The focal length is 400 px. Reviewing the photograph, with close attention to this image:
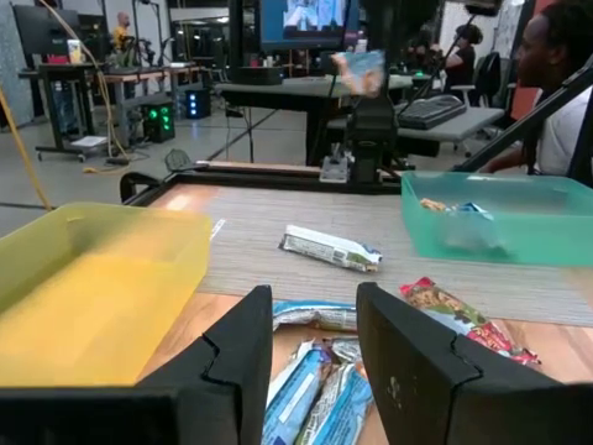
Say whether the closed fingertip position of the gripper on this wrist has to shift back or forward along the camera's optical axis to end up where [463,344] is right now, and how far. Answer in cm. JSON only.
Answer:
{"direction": "back", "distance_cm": 3.8}

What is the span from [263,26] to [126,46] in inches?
153.86

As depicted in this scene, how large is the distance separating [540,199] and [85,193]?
3185 millimetres

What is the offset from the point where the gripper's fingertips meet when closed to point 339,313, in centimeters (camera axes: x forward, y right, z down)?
(25.6, 3.4, 6.2)

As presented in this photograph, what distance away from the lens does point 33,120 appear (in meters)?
5.06

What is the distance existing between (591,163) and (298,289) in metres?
0.56

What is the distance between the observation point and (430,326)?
0.08 metres

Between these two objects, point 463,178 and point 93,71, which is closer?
point 463,178

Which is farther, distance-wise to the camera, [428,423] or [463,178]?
[463,178]

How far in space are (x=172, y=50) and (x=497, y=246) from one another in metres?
5.66

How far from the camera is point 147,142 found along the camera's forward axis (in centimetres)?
458.7

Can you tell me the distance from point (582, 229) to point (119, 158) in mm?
4075

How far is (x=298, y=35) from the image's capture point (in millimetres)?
1253

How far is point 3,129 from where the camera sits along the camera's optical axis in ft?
16.81

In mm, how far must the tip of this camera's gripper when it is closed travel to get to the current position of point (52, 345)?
329

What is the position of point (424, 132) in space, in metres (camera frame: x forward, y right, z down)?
(0.972, 0.304, -0.214)

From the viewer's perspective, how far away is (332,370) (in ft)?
1.00

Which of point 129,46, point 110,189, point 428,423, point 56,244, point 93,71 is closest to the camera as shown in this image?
point 428,423

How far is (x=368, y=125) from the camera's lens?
0.70 meters

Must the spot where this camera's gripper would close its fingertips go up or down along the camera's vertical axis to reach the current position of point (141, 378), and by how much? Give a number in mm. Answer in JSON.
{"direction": "down", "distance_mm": 105}

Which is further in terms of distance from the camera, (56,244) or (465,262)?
(465,262)

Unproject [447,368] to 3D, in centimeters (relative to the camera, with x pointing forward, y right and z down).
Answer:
(6.4, 2.4, 2.3)

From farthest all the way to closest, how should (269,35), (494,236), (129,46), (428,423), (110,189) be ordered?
(129,46)
(110,189)
(269,35)
(494,236)
(428,423)

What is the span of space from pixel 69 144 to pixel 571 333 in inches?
174.39

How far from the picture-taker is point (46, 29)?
11.242ft

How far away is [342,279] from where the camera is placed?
461mm

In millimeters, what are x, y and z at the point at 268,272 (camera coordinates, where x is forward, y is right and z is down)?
(470, -33, 59)
